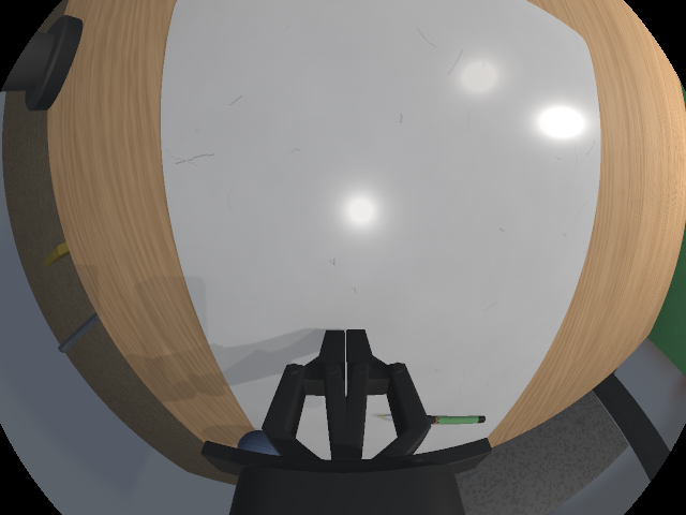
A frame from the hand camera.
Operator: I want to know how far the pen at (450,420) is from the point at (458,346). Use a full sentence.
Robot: Between the pen at (450,420) and the point at (458,346), the distance is 0.09 m.
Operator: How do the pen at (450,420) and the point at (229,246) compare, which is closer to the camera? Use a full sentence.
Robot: Of the two, the pen at (450,420) and the point at (229,246), the one nearest the camera is the point at (229,246).
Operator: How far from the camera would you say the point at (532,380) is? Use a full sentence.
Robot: The point at (532,380) lies at roughly 0.16 m from the camera.
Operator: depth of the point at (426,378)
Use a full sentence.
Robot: The camera depth at the point at (426,378) is 0.14 m.
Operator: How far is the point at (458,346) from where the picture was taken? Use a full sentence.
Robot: The distance from the camera to the point at (458,346) comes out to 0.13 m.
